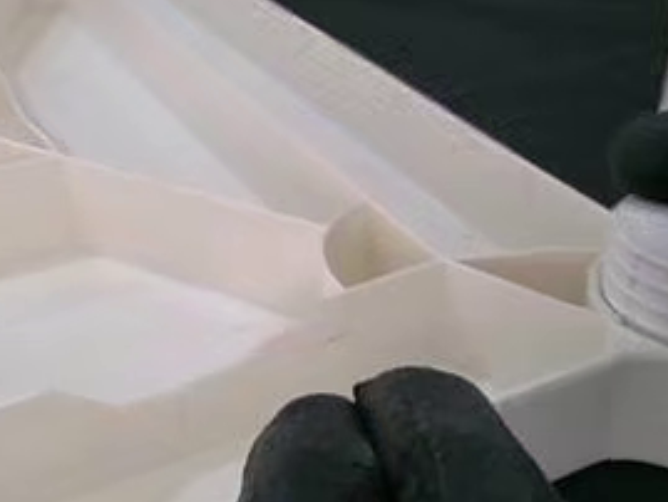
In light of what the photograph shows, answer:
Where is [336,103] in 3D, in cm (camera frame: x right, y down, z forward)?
(0.0, -4.9, 34.0)

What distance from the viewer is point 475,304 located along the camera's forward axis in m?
0.216

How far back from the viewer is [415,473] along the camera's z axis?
76 millimetres

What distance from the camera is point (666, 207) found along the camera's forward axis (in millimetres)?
191

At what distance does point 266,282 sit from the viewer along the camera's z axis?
0.819ft

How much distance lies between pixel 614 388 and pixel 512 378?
2.3cm

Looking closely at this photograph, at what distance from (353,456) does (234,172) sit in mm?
243

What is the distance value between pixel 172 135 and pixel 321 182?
0.082 meters

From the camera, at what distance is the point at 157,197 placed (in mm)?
256

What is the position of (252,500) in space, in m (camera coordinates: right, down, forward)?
(-0.006, 0.019, 0.075)

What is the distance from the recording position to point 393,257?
0.240 meters

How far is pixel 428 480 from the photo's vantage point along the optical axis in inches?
2.95

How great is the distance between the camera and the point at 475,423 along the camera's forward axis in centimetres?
8.2

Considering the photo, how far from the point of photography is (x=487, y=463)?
0.075 m

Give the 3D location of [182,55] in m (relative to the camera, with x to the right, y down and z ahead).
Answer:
(-0.054, -0.068, 0.356)
